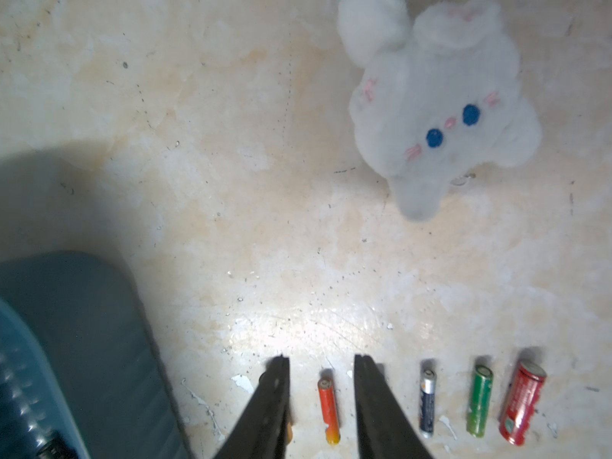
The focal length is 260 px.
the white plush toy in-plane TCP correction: Right by 4.8 centimeters; up by 8.0 centimeters
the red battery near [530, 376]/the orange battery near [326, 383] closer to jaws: The orange battery
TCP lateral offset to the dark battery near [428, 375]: Right by 7.0 centimeters
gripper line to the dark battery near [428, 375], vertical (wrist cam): Down by 6.3 centimeters
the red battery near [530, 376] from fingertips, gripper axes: Right by 12.4 centimeters; down by 5.3 centimeters; forward by 3.7 centimeters
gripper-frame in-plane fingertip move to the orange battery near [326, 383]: Right by 0.7 centimeters; down by 7.8 centimeters
